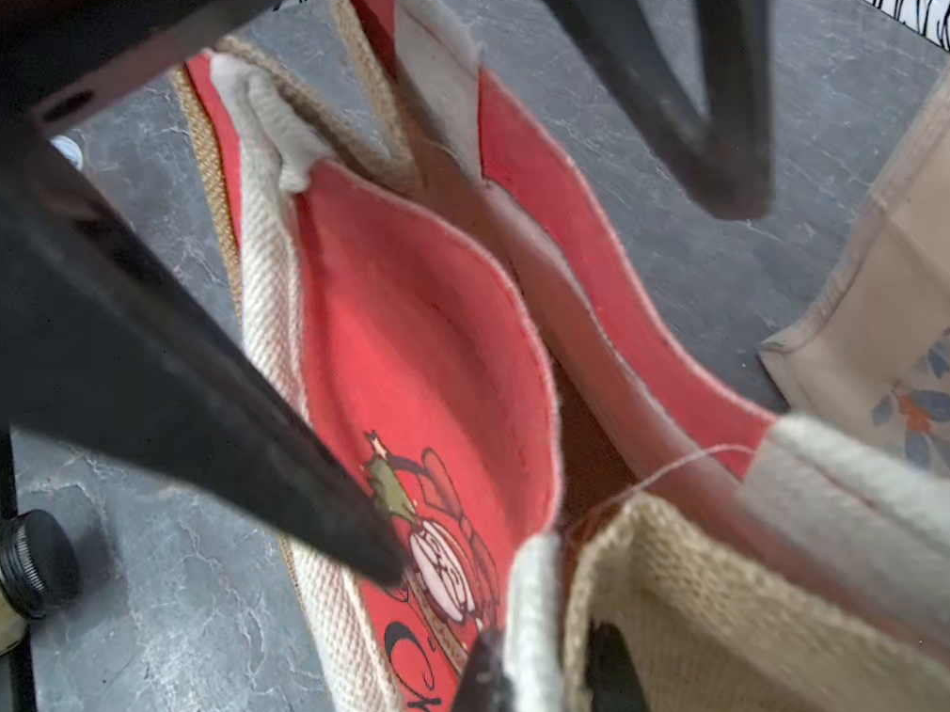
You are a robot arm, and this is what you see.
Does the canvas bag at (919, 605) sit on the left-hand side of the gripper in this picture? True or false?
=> False.
